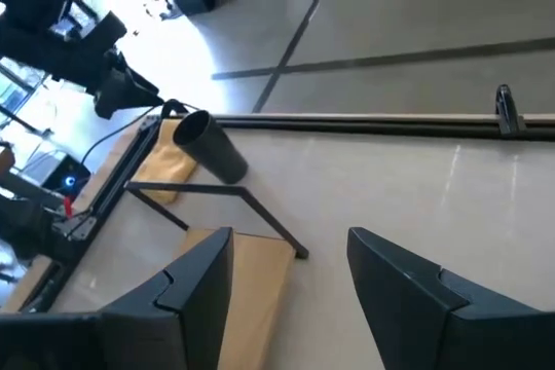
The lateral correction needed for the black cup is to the left.
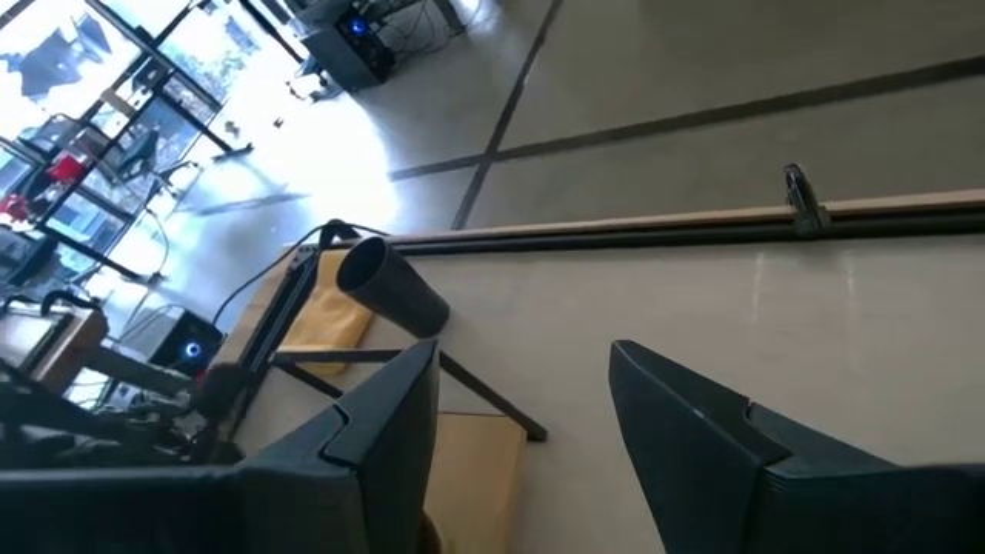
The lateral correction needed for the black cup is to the left.
